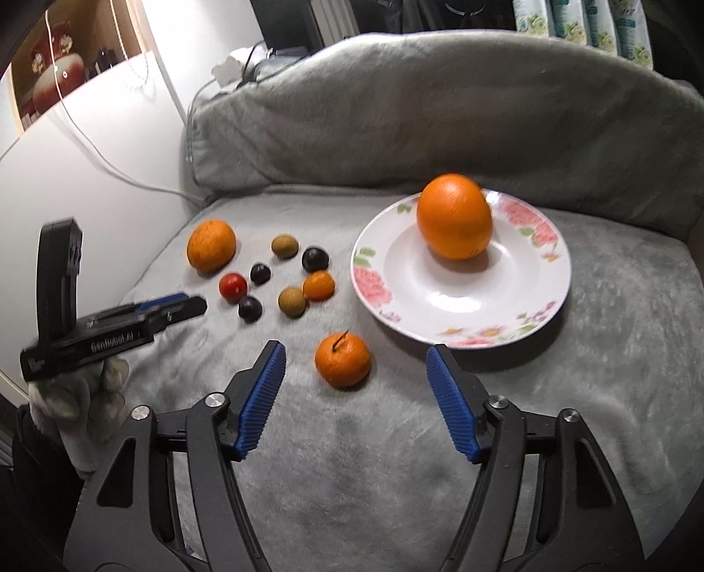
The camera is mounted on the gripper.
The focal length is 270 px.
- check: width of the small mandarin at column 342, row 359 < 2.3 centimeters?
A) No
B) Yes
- A
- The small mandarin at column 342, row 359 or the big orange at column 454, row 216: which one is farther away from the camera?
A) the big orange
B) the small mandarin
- A
